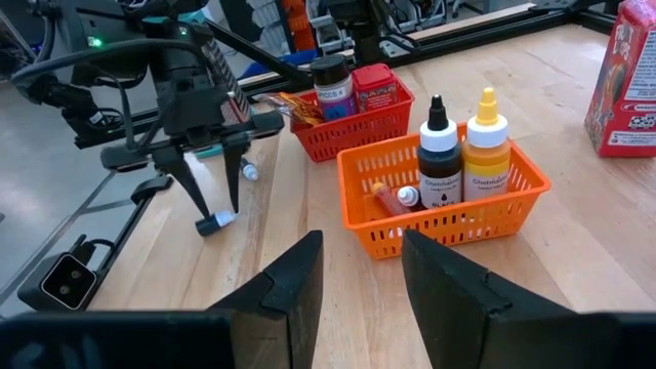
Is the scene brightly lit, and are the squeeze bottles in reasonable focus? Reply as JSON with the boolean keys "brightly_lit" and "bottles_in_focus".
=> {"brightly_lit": true, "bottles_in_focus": true}
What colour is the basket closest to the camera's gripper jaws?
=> Bright orange
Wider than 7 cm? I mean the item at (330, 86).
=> Nope
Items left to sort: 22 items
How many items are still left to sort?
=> There are 22 items left to sort.
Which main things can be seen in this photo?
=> There are two plastic baskets holding bottles and packaged items, a red box, a wooden table, another robot arm and the dark jaws of a gripper.
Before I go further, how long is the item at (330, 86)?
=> 8 cm
